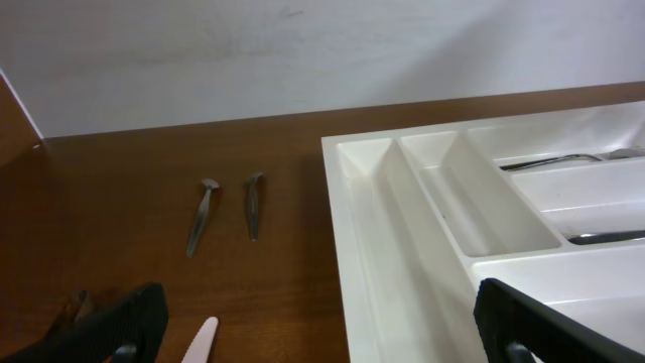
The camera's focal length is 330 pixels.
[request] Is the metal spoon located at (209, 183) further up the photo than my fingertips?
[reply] Yes.
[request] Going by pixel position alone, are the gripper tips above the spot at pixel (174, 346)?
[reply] Yes.
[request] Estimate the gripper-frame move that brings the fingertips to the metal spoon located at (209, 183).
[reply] The gripper should go 15.3 cm left, 12.1 cm down and 32.1 cm forward.
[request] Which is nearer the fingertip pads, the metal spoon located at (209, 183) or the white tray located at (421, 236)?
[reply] The answer is the white tray.
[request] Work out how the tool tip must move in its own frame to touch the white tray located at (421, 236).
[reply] The fingertips will meet the white tray located at (421, 236) after a gripper-frame move of 9.7 cm right, 11.7 cm down and 19.5 cm forward.
